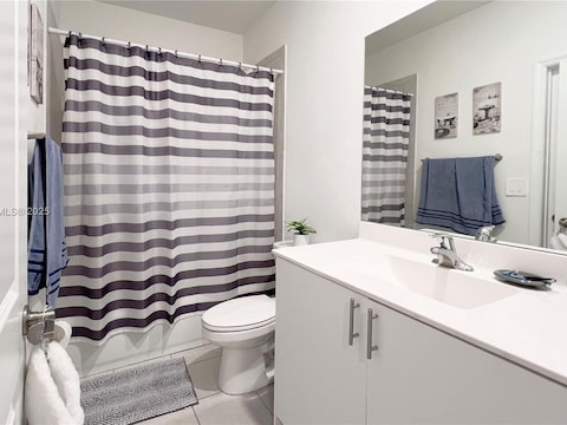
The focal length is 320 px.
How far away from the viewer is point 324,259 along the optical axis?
130cm

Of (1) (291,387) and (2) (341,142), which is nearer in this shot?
(1) (291,387)

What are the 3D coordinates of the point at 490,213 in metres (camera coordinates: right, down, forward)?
(0.76, 0.00, 1.22)

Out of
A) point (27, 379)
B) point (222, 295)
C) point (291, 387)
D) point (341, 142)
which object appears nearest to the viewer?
point (27, 379)

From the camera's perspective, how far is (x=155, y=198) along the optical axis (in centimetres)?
200

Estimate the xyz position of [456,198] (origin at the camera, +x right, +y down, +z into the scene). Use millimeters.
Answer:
(703, -55, 1341)

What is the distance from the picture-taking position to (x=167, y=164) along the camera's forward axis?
6.60 ft

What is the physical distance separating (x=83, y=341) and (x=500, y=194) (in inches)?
88.2

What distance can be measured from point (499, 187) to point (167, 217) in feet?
5.69

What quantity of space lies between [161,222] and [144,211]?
0.12m

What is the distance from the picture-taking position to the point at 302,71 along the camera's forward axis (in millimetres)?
2107

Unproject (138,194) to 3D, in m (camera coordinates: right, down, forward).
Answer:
(-0.87, -0.11, 1.93)

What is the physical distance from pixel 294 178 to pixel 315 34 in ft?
2.92

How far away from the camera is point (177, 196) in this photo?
206cm

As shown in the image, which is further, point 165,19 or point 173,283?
point 165,19

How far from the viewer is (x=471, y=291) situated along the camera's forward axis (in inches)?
42.4

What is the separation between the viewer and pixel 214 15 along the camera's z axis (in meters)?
2.52

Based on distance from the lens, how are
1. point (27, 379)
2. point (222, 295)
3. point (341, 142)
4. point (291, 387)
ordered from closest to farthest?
point (27, 379) → point (291, 387) → point (341, 142) → point (222, 295)

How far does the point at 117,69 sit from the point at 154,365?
181cm

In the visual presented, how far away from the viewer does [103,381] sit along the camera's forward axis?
1855mm

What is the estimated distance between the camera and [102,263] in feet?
6.07

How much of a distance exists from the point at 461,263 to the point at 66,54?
2170 millimetres

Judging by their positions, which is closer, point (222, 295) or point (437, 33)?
point (437, 33)
